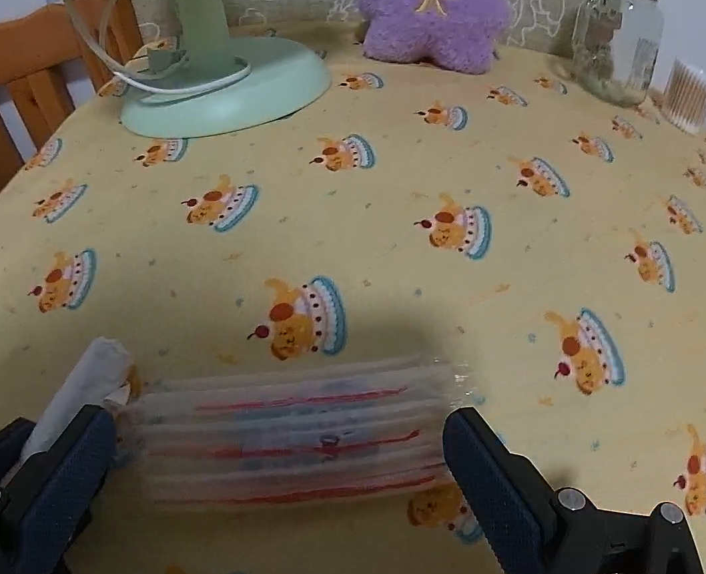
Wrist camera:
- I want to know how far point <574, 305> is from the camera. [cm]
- 16.3 centimeters
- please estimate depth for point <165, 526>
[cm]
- 10.2 centimeters
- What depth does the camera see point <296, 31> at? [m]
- 0.377 meters
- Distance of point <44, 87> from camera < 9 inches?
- no
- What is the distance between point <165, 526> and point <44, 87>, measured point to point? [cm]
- 58.3 centimeters
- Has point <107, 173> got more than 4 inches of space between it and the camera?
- yes
